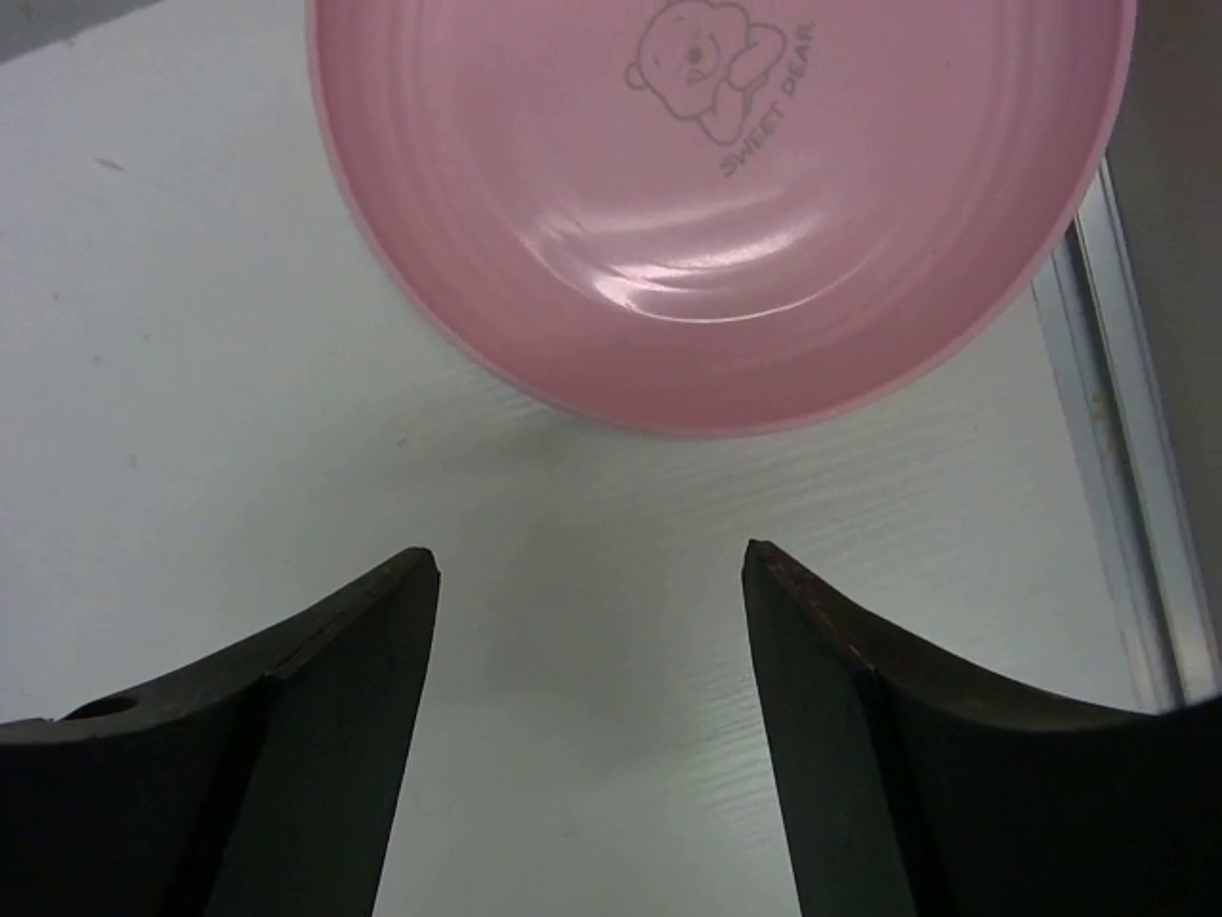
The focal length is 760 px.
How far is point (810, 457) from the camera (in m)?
0.222
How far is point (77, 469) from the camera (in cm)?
23.3
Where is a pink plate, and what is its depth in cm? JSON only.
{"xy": [690, 214], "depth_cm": 21.3}
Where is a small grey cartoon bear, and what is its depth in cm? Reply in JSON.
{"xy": [707, 58], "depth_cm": 20.7}
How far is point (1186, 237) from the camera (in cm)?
20.3
